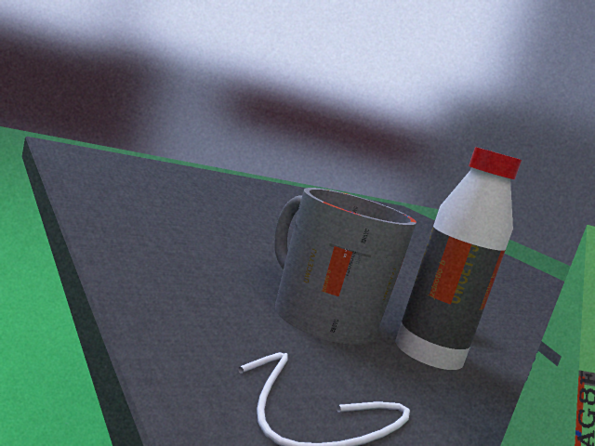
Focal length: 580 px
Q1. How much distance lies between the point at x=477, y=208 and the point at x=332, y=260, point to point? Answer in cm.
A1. 9.6 cm.

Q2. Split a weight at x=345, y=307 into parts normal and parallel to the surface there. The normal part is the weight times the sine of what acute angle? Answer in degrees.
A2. 2 deg.

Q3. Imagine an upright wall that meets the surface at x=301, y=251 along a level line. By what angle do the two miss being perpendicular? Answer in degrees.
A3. 88 deg.

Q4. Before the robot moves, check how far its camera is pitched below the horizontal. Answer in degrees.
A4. 12 deg.

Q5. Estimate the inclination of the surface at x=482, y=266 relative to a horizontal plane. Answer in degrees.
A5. 90 deg.

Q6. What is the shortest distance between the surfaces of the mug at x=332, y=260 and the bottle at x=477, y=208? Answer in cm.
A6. 1.2 cm.

